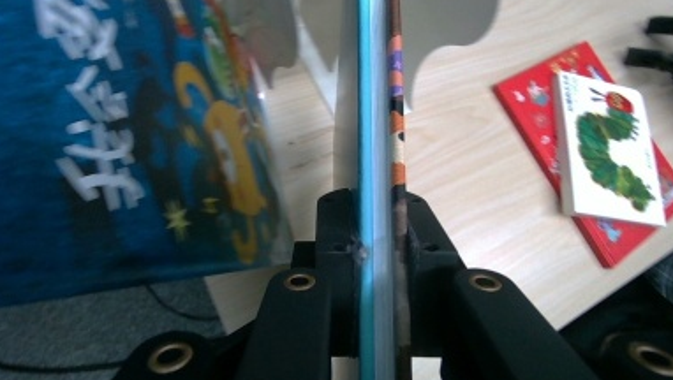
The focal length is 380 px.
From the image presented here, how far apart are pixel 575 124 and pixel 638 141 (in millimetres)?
93

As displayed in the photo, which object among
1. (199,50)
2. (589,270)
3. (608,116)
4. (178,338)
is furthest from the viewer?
(608,116)

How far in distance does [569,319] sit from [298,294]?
0.44 metres

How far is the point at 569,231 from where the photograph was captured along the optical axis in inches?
17.11

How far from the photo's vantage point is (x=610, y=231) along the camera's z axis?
17.15 inches

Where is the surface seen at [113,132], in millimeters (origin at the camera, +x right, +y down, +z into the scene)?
(-81, -21, 138)

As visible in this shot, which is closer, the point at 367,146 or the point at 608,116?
the point at 367,146

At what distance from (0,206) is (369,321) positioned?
3.71 inches

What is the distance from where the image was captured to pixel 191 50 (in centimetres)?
23.4

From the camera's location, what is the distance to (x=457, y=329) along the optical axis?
0.07 metres

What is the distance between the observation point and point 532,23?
511 millimetres

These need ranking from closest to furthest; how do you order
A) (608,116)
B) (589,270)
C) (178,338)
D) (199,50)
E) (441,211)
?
(178,338) → (199,50) → (441,211) → (589,270) → (608,116)

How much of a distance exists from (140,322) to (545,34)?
0.96 m

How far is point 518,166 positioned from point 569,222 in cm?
8.7

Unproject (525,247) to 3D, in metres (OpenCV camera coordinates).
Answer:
(0.205, 0.062, 0.413)

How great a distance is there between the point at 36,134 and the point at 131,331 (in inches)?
35.66

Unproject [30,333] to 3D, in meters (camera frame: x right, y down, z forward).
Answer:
(-0.653, 0.307, 0.798)

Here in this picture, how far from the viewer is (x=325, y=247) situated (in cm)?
8.2

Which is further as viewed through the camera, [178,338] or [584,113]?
[584,113]

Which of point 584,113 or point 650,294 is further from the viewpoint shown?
point 650,294

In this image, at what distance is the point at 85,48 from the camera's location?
0.14 metres

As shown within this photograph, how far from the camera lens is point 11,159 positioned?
9.8cm

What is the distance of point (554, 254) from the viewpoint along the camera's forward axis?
42.1cm
